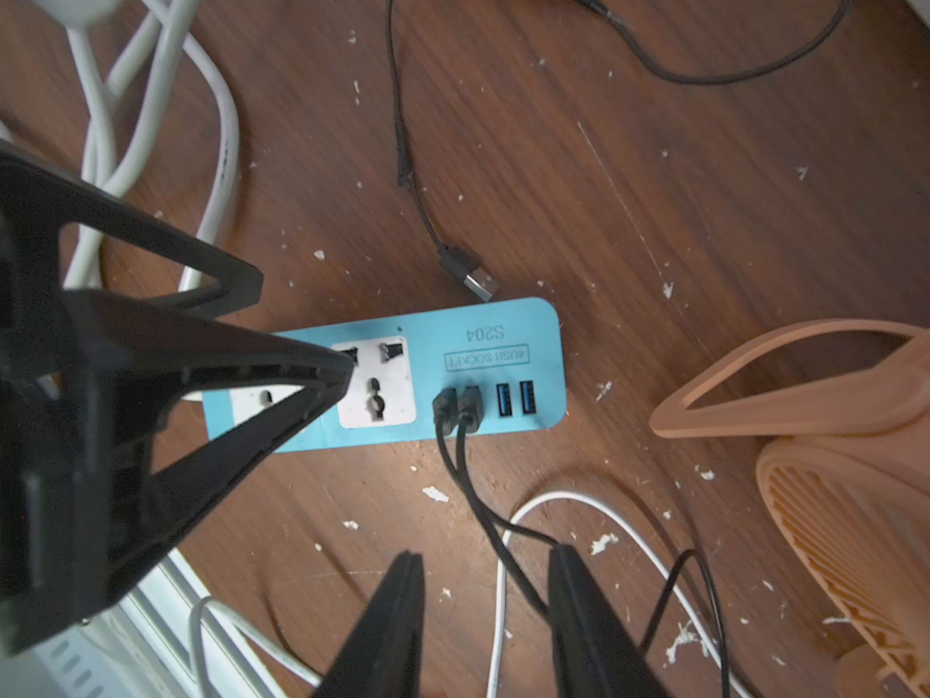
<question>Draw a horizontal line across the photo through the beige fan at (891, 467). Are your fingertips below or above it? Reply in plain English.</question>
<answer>In the photo, the fingertips are below the beige fan at (891, 467).</answer>
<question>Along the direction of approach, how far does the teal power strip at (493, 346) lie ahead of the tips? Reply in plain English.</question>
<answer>71 millimetres along the approach axis.</answer>
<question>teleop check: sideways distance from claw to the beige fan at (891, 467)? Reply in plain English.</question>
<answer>90 millimetres right, more or less.</answer>
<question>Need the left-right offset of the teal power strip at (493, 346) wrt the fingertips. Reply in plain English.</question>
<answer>About 10 millimetres right, I think.</answer>
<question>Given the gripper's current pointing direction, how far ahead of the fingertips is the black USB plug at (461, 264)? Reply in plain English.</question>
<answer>That'd be 114 millimetres.</answer>
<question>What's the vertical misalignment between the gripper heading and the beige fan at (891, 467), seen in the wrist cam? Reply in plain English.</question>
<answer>About 29 millimetres up.</answer>
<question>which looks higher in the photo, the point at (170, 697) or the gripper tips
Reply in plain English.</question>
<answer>In the photo, the gripper tips appear higher than the point at (170, 697).</answer>
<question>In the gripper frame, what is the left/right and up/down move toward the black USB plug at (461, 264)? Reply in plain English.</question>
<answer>Go 3 millimetres left and 37 millimetres up.</answer>
